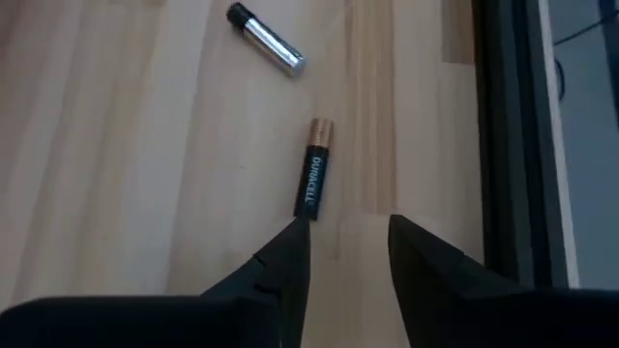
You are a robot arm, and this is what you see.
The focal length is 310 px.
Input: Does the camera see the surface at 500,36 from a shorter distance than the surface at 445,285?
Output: no
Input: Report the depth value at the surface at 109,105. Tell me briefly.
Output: Looks like 14 centimeters.
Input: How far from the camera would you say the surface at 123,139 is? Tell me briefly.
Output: Close to 14 centimeters.
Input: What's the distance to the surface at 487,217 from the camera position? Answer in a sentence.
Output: It's about 13 centimeters away.
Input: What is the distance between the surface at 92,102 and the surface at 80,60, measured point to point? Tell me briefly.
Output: Somewhere around 2 centimeters.
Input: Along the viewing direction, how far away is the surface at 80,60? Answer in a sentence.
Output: Its depth is about 14 centimeters.
